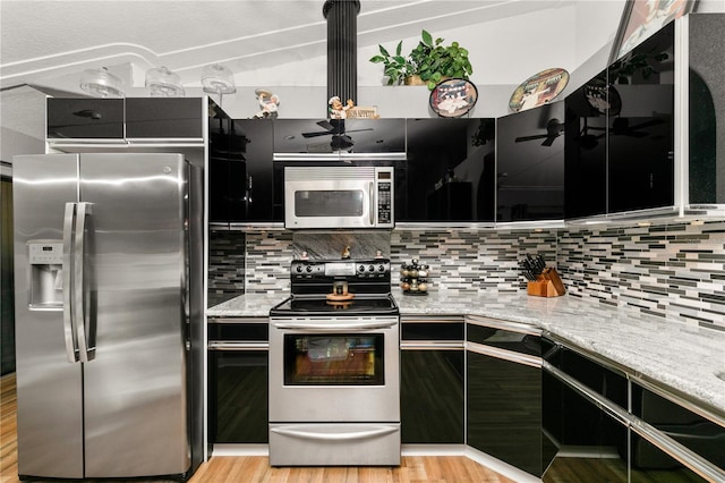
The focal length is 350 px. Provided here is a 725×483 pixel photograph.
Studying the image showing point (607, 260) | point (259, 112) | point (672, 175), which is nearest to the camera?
point (672, 175)

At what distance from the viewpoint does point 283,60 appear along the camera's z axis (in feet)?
9.14

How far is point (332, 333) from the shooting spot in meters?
2.01

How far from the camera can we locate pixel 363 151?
2.35 m

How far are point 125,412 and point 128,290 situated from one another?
25.1 inches

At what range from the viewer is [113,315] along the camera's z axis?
1814mm

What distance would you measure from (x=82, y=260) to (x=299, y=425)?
4.69 ft

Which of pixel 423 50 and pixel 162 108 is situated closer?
pixel 162 108

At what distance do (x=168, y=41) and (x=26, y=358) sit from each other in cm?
221

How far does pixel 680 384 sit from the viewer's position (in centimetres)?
96

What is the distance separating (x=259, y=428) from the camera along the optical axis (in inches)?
81.2

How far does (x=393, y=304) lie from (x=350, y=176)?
34.3 inches

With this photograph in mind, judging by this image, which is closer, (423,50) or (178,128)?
(178,128)

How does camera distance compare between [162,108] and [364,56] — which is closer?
[162,108]

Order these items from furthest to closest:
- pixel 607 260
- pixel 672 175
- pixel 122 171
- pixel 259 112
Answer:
pixel 259 112 → pixel 607 260 → pixel 122 171 → pixel 672 175

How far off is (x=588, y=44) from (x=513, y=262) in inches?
64.6

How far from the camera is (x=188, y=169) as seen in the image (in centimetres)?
192

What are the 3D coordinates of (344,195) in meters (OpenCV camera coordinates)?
(-0.11, -0.30, 2.29)

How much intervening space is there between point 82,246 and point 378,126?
1804 mm

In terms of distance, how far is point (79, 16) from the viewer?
2.22 meters

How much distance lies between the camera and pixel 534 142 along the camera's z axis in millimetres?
2135

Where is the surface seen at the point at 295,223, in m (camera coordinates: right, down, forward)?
(-0.44, -0.12, 2.29)

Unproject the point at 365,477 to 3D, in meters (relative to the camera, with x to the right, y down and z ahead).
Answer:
(0.02, 1.29, 1.91)
